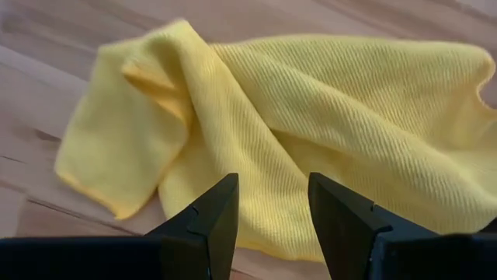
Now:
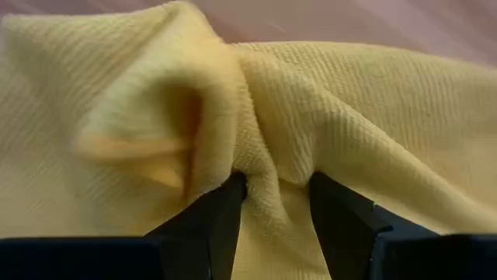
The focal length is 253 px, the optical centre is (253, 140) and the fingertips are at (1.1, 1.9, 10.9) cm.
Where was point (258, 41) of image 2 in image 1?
[233, 42]
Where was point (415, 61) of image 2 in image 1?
[329, 41]
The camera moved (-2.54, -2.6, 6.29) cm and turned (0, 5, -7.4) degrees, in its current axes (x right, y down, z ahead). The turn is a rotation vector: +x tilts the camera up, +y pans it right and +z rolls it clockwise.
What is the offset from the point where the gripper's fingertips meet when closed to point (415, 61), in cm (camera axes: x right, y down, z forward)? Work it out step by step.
Match in image 1: (329, 41)
Lens distortion: small
Corrected for the turn = (329, 41) rotated by (0, -5, 7.4) degrees = (317, 52)
Parallax in x = 317 - 415 = -98 px
Pixels from centre = 317 - 253 = 64 px
Depth = (focal length * move right - pixels from centre * move ahead) / parallax = (253 * (-2.54) - 64 * 6.29) / (-98) = (-642.62 - 402.56) / (-98) = -1045.18 / (-98) = 10.7 cm
Right of the camera = (x - centre x) * depth / focal length = (415 - 253) * 10.7 / 253 = 6.9 cm
Down from the camera = (y - centre y) * depth / focal length = (61 - 140) * 10.7 / 253 = -3.3 cm
From the fingertips = (right, down, depth) - fingertips = (6.9, -3.3, 10.7) - (1.1, 1.9, 10.9) = (5.8, -5.2, -0.2) cm
Between the fingers? no
